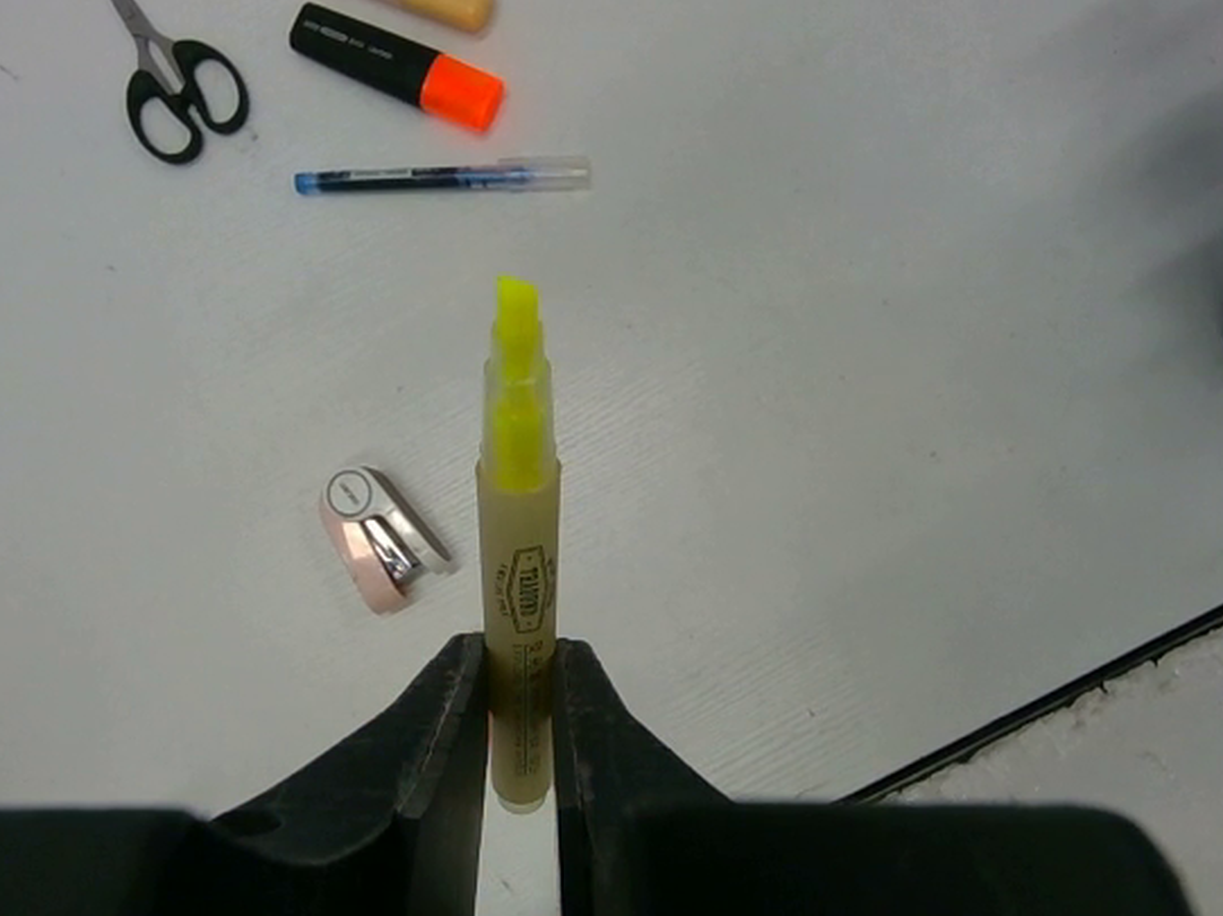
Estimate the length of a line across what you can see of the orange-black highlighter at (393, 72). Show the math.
Actual size ≈ 2.6 cm
Endpoints: (385, 91), (408, 39)
Apparent size = sqrt((408 - 385)^2 + (91 - 39)^2) = 57 px
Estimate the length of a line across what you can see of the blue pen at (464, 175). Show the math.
Actual size ≈ 14.1 cm
Endpoints: (294, 180), (588, 172)
Apparent size = sqrt((588 - 294)^2 + (180 - 172)^2) = 294 px
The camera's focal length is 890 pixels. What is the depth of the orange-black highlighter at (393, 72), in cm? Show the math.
Distance = focal length * actual size / apparent size = 890 * 2.6 / 57 = 40.6 cm
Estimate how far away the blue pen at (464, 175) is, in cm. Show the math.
Distance = focal length * actual size / apparent size = 890 * 14.1 / 294 = 42.7 cm
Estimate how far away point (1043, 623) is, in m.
0.402
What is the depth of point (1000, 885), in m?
0.032
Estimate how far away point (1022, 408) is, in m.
0.403
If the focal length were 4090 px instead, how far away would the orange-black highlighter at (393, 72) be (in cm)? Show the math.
Distance = focal length * actual size / apparent size = 4090 * 2.6 / 57 = 186.6 cm
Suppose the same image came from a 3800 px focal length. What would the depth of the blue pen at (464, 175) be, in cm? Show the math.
Distance = focal length * actual size / apparent size = 3800 * 14.1 / 294 = 182.2 cm
